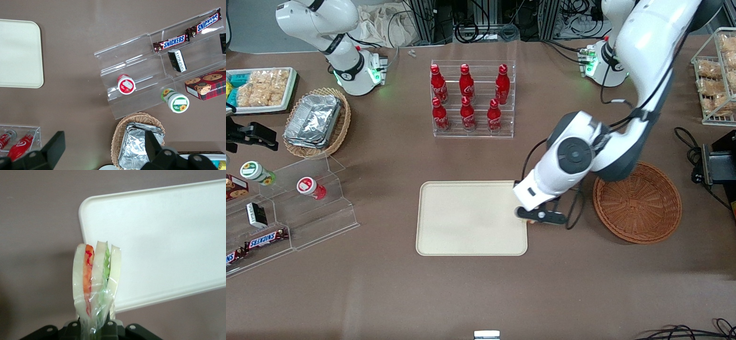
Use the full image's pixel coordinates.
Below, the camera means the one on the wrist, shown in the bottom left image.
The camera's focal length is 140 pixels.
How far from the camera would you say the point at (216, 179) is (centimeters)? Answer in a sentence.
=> The range from the camera to the point at (216, 179) is 33 cm.
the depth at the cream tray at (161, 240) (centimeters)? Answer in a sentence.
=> From the lens, the cream tray at (161, 240) is about 34 cm away.
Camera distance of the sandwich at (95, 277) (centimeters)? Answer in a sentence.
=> The sandwich at (95, 277) has a depth from the camera of 14 cm.
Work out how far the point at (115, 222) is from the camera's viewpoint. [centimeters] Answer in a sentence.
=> The camera is separated from the point at (115, 222) by 31 cm.
